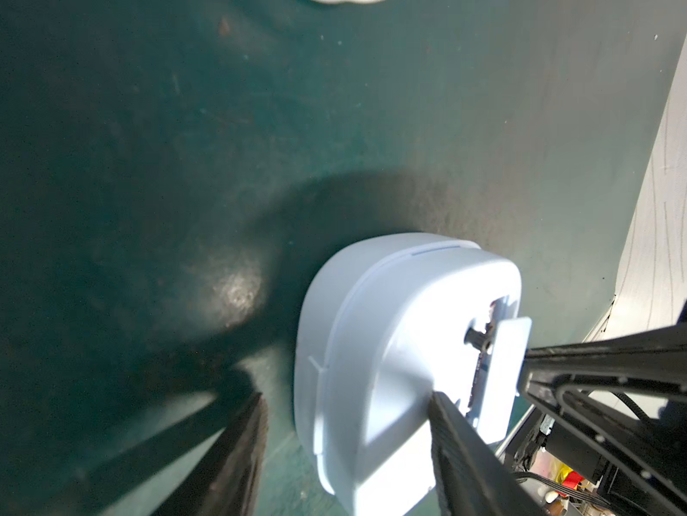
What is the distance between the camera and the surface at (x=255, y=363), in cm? 9 cm
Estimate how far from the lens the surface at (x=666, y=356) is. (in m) 0.12 m
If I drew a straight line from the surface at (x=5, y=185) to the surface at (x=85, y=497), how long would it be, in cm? 7 cm
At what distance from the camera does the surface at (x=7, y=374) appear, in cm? 6 cm
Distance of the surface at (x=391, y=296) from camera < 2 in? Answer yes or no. no
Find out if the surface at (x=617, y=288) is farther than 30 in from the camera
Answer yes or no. no
